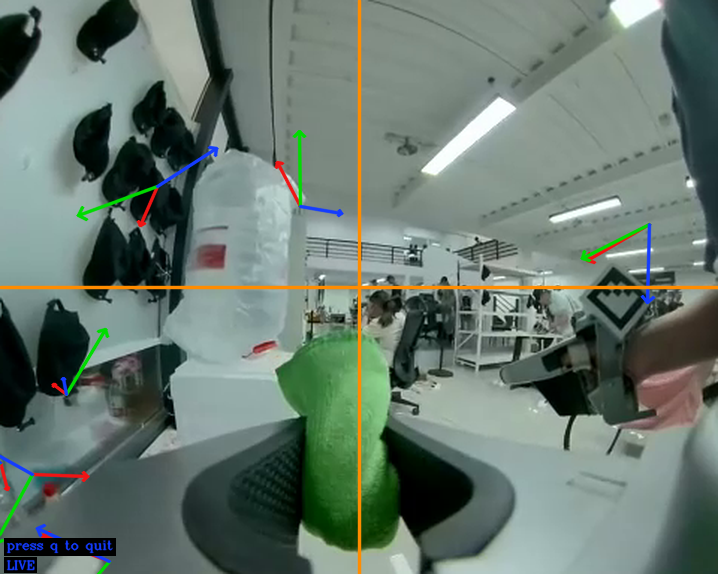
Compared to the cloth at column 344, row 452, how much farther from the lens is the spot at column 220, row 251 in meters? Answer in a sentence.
Seen from the camera, the spot at column 220, row 251 lies further off than the cloth at column 344, row 452 by about 0.36 m.
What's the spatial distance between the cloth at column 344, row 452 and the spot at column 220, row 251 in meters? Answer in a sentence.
A straight line from the cloth at column 344, row 452 to the spot at column 220, row 251 would be 0.48 m long.
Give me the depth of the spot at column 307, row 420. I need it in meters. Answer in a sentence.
In camera coordinates, the spot at column 307, row 420 has a depth of 0.09 m.
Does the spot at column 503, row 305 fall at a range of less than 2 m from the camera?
No.
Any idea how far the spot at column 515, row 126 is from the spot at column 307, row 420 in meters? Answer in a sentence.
The spot at column 515, row 126 and the spot at column 307, row 420 are 2.99 m apart.
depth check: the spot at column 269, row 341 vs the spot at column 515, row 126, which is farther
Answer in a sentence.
Looking at the spot at column 269, row 341 and the spot at column 515, row 126, the one further back is the spot at column 515, row 126.
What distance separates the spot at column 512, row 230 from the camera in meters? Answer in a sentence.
The photo places the spot at column 512, row 230 at a depth of 4.45 m.
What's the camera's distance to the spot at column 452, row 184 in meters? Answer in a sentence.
The range from the camera to the spot at column 452, row 184 is 3.22 m.
